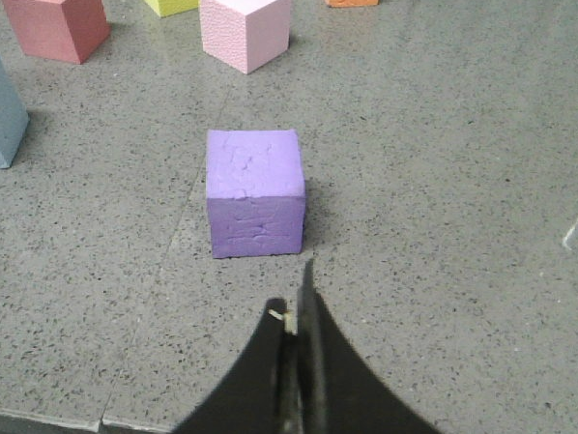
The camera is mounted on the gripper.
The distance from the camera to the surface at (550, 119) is 42.4 cm.
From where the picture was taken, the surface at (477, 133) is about 40.7 cm away.
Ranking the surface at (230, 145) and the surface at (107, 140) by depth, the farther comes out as the surface at (107, 140).
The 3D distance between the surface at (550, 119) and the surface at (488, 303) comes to 21.6 cm.
